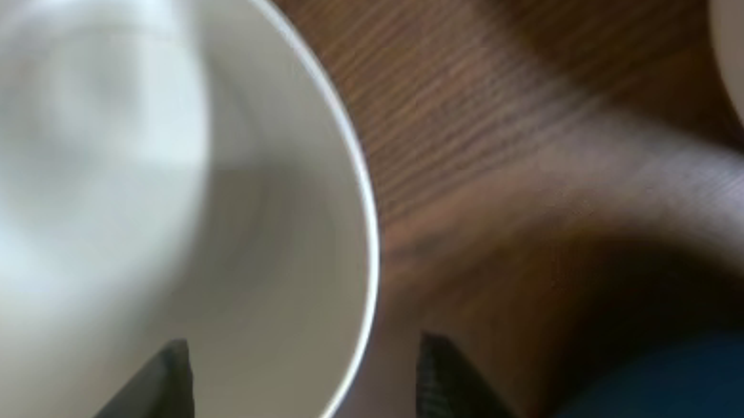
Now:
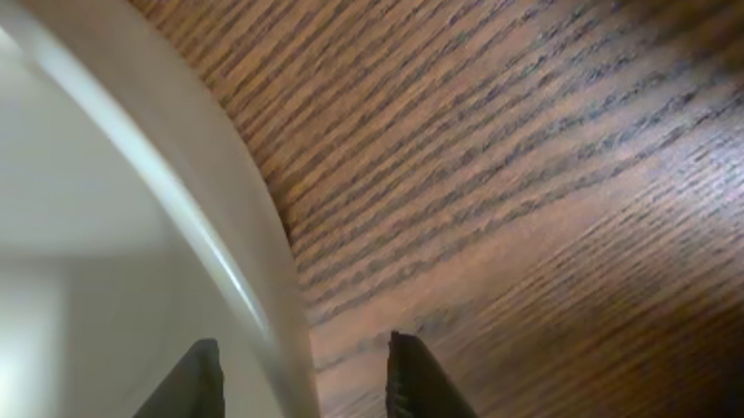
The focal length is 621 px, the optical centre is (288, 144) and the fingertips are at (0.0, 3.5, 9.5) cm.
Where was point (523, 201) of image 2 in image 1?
[482, 166]
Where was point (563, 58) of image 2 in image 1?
[505, 81]
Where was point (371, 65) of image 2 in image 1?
[395, 81]
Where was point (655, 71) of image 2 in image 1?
[556, 91]
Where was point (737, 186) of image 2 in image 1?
[606, 160]
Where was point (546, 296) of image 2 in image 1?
[494, 228]
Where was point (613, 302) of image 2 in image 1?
[535, 233]
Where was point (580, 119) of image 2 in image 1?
[515, 116]
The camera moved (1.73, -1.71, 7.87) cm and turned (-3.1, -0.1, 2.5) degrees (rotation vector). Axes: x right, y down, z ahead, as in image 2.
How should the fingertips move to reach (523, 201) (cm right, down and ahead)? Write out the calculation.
Match in image 1: (482, 166)
Lens distortion: small
With the camera's turn undone = (482, 166) rotated by (3.1, 0.1, -2.5) degrees = (483, 124)
Disparity in y = 124 - 201 = -77 px
Pixels from centre = 124 - 144 = -20 px
Depth = (focal length * move down - pixels from centre * move ahead) / disparity = (621 * (-1.71) - (-20) * 7.87) / (-77) = (-1061.91 - (-157.4)) / (-77) = -904.51 / (-77) = 11.7 cm
Right of the camera = (x - centre x) * depth / focal length = (523 - 288) * 11.7 / 621 = 4.4 cm
Down from the camera = (y - centre y) * depth / focal length = (201 - 144) * 11.7 / 621 = 1.1 cm
Offset = (right, down, depth) - fingertips = (4.4, 1.1, 11.7) - (0.0, 3.5, 9.5) = (4.4, -2.4, 2.2) cm
Would closing now pinch that exact spot? no
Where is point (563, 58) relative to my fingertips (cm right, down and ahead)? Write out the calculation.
Match in image 1: (505, 81)
Lens distortion: small
With the camera's turn undone = (505, 81) rotated by (3.1, 0.1, -2.5) degrees = (504, 37)
Disparity in x = 504 - 563 = -59 px
Pixels from centre = 504 - 288 = 216 px
Depth = (focal length * move right - pixels from centre * move ahead) / disparity = (621 * 1.73 - 216 * 7.87) / (-59) = (1074.33 - 1699.92) / (-59) = -625.59 / (-59) = 10.6 cm
Right of the camera = (x - centre x) * depth / focal length = (563 - 288) * 10.6 / 621 = 4.7 cm
Down from the camera = (y - centre y) * depth / focal length = (58 - 144) * 10.6 / 621 = -1.5 cm
Offset = (right, down, depth) - fingertips = (4.7, -1.5, 10.6) - (0.0, 3.5, 9.5) = (4.7, -5.0, 1.1) cm
Would closing now pinch that exact spot? no
